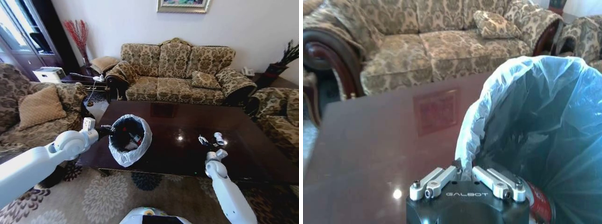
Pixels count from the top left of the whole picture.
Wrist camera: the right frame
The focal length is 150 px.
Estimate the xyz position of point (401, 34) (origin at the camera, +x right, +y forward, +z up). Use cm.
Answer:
(-53.7, 151.7, 59.7)

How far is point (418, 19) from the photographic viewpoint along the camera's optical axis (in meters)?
1.56

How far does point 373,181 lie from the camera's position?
47.9 cm

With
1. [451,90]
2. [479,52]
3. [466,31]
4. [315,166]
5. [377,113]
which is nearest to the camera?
[315,166]

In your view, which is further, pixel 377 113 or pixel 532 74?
pixel 377 113

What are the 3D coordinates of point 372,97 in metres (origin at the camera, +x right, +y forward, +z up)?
(-0.426, 0.785, 0.064)

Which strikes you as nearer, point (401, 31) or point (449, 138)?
point (449, 138)

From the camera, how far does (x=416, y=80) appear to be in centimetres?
120.9

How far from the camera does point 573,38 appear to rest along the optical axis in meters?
1.42

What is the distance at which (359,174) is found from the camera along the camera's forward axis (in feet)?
1.62

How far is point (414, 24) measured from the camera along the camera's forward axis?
156.4 cm

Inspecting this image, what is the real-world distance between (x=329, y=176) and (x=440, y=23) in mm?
1479

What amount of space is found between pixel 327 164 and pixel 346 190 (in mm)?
132

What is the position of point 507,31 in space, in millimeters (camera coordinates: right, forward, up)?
(529, 1540, 634)

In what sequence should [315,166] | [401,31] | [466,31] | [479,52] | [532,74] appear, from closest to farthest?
[532,74]
[315,166]
[479,52]
[401,31]
[466,31]

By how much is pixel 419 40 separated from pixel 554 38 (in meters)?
1.44

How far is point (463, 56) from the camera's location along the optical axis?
50.83 inches

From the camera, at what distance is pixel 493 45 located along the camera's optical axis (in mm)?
1484

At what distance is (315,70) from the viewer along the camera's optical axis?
1.02 meters

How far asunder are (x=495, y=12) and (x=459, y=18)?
18.55 inches

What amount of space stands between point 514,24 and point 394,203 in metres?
1.85

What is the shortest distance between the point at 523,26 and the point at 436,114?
1445 millimetres

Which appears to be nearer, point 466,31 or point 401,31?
point 401,31
